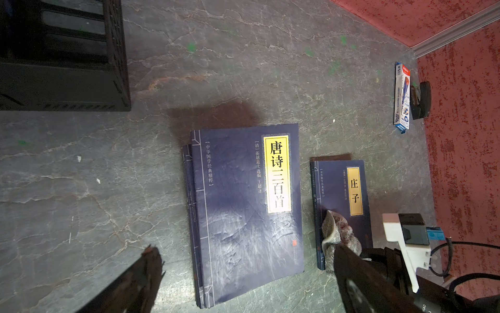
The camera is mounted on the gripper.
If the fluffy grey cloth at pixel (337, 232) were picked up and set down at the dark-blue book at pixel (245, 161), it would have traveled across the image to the left.
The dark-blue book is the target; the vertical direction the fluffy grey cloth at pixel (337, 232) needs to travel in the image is up.
